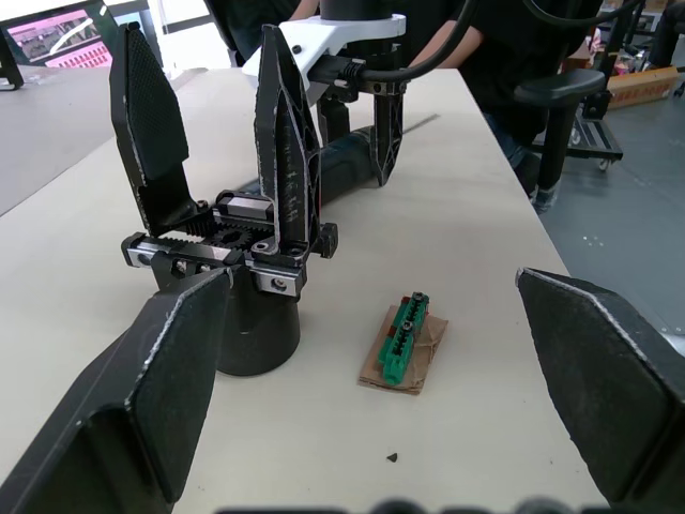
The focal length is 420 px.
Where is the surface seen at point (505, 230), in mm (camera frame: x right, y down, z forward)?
(109, -17, 283)

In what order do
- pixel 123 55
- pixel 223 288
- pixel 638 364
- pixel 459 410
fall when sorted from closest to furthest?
pixel 638 364 → pixel 223 288 → pixel 123 55 → pixel 459 410

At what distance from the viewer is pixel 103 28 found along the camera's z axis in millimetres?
969

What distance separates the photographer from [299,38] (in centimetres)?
23.3

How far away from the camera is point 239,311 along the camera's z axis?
0.159 meters

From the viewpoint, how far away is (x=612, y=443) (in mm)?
69

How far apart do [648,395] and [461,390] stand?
0.126 meters

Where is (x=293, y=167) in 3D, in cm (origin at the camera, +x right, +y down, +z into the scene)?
(-1.6, -2.9, 14.1)

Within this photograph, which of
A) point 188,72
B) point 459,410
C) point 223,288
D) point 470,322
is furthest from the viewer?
point 188,72

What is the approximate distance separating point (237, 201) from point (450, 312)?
120mm

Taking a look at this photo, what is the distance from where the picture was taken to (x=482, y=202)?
313 millimetres

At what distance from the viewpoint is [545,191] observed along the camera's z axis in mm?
942

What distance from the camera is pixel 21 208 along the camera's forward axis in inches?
12.51

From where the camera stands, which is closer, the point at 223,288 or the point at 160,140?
the point at 223,288

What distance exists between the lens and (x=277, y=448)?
16.1cm

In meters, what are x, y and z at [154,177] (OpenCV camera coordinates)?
(-0.070, -0.029, 0.156)

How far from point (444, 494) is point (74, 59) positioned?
1075mm

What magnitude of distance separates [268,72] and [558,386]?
0.114 metres

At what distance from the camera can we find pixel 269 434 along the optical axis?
0.166 meters

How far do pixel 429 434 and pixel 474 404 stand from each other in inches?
0.97

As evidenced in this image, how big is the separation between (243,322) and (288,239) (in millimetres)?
38

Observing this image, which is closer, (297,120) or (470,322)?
(297,120)

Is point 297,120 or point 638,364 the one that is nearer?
point 638,364
